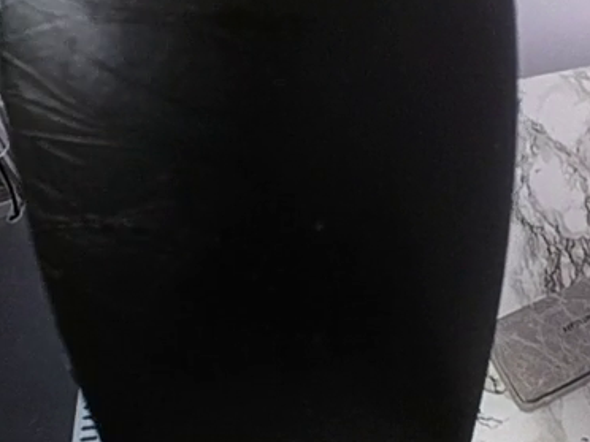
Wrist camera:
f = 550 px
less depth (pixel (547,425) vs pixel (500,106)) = Pixel (500,106).
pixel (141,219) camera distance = 0.055 meters.
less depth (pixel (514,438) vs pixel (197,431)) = Pixel (197,431).
